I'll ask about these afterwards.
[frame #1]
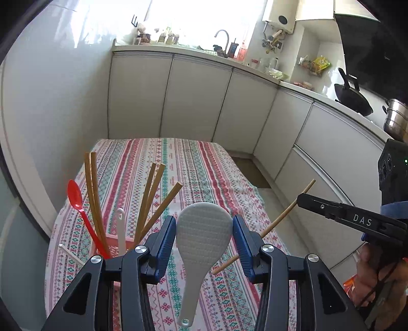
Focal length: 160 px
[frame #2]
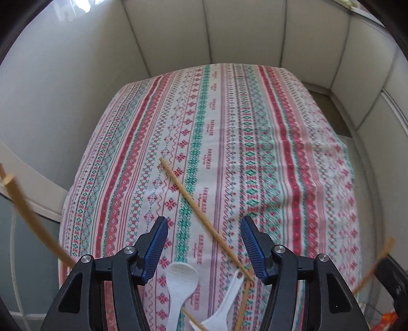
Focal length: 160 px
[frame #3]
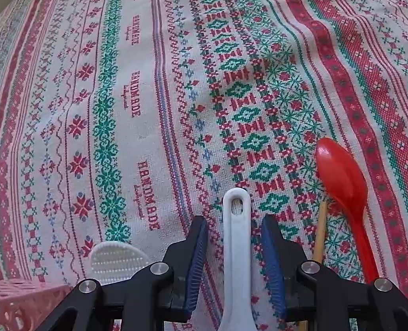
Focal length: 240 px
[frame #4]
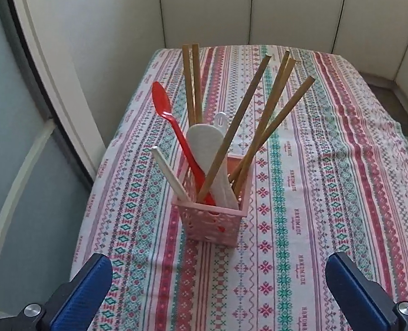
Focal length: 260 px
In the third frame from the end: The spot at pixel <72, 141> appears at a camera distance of 36.8 centimeters.
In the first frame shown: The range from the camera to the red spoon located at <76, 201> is 17.3 centimeters.
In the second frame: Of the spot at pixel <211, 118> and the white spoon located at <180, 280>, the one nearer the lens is the white spoon located at <180, 280>.
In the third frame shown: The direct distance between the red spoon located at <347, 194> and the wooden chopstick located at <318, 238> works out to 2.8 centimeters.
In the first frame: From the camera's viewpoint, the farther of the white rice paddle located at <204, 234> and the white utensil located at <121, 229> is the white utensil.
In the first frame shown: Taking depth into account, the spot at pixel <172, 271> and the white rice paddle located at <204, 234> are 22.1 centimeters apart.
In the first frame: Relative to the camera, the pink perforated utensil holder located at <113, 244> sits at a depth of 20.2 centimeters.
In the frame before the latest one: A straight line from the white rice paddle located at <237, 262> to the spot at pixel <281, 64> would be 12.4 centimeters long.
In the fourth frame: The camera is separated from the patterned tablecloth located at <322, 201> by 35.9 centimeters.
